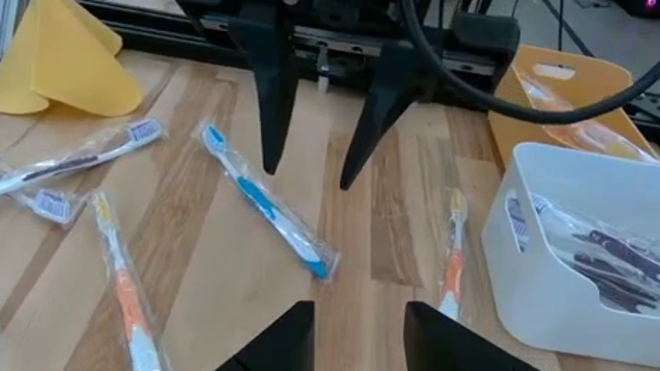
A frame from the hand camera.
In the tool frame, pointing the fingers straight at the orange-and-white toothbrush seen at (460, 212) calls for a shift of 0.115m right and 0.062m down.
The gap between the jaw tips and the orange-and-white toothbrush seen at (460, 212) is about 0.321m.
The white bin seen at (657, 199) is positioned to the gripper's right.
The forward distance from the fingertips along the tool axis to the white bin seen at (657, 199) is 0.257m.
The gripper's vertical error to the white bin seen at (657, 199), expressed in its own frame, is 0.040m down.
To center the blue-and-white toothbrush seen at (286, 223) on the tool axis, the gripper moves 0.034m left and 0.056m down.
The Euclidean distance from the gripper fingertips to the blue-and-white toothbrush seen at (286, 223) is 0.251m.
